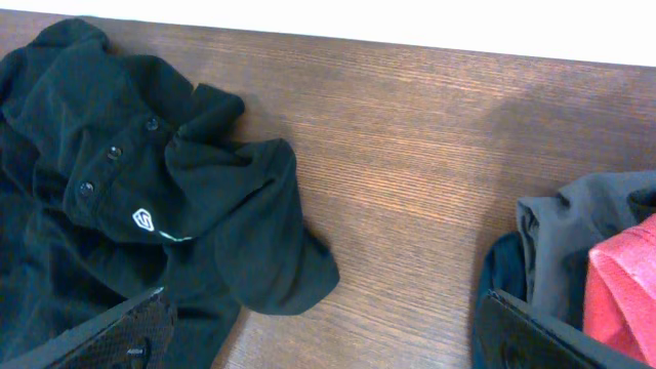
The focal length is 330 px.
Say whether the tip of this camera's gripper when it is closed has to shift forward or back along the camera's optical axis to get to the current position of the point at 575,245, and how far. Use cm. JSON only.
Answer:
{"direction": "forward", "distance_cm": 9.5}

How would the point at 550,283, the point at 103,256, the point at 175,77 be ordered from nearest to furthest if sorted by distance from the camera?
1. the point at 550,283
2. the point at 103,256
3. the point at 175,77

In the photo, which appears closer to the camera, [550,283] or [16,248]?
[550,283]

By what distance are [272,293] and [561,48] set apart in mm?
294

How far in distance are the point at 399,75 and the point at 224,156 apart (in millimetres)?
168

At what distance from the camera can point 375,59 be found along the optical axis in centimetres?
30.6

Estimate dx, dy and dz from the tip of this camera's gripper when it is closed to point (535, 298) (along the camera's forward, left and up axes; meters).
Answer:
(0.103, -0.126, -0.034)

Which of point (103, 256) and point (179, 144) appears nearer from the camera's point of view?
point (179, 144)

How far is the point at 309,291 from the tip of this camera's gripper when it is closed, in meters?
0.173

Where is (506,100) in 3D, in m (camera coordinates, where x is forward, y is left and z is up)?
(0.271, -0.149, 0.067)

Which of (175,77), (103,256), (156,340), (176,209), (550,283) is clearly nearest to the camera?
(156,340)

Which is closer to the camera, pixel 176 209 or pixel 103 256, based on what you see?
pixel 176 209

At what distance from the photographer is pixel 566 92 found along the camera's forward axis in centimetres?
26.0

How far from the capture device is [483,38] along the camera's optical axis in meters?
0.269

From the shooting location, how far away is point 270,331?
0.285 metres

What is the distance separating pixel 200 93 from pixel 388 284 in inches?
10.23

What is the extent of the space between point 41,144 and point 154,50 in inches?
5.95

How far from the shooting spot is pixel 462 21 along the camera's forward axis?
10.07 inches

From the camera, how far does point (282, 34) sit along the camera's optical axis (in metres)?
0.336

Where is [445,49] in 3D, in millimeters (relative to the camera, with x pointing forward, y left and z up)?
(291, -106, 118)

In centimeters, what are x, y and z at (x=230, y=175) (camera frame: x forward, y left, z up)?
(25.6, 7.3, 0.6)

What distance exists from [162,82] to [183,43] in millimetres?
55

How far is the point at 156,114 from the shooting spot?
325 millimetres

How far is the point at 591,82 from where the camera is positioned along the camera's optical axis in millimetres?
257

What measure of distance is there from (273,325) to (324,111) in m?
0.196

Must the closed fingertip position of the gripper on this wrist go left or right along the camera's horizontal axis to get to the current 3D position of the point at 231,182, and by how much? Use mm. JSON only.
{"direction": "left", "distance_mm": 72}

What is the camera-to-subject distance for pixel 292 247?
0.857ft
